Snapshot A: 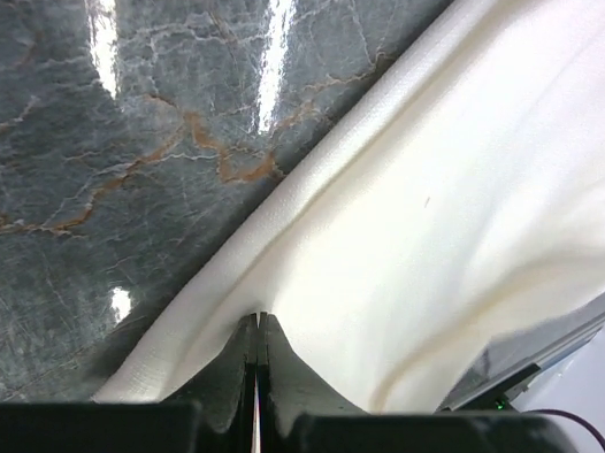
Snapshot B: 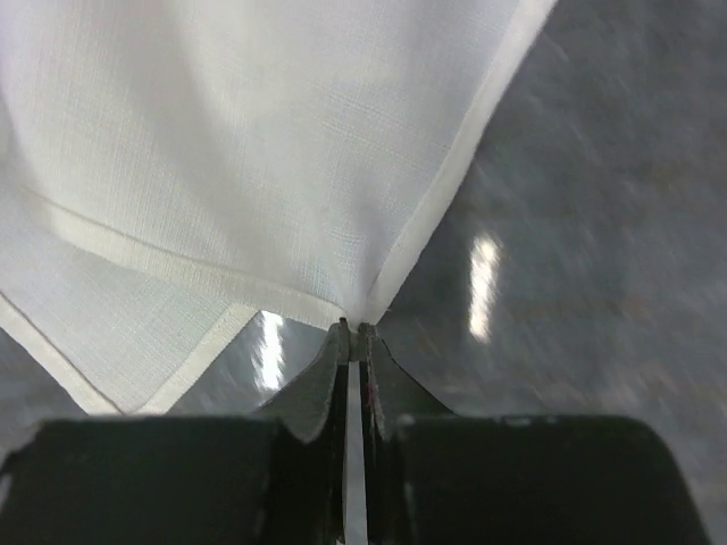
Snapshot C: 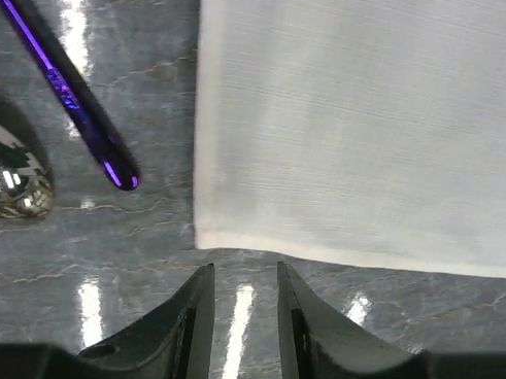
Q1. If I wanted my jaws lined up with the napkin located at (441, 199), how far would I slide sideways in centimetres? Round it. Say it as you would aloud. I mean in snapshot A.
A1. seven centimetres to the right

